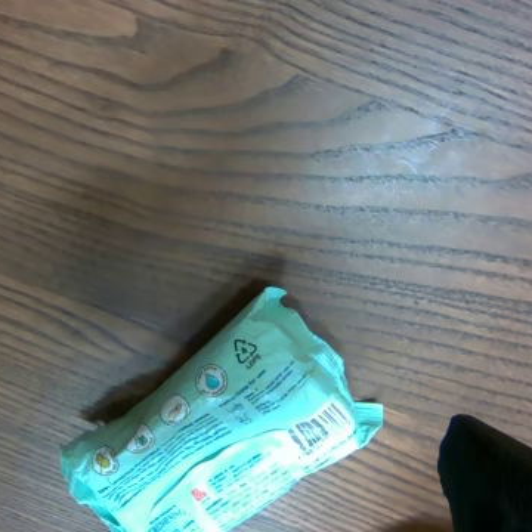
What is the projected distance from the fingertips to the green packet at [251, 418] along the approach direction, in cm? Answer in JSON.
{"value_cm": 7.6}
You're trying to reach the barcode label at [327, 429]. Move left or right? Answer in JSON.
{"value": "right"}
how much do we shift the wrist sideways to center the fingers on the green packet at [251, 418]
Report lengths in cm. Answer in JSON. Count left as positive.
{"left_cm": -1.9}
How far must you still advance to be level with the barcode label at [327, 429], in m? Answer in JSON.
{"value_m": 0.077}
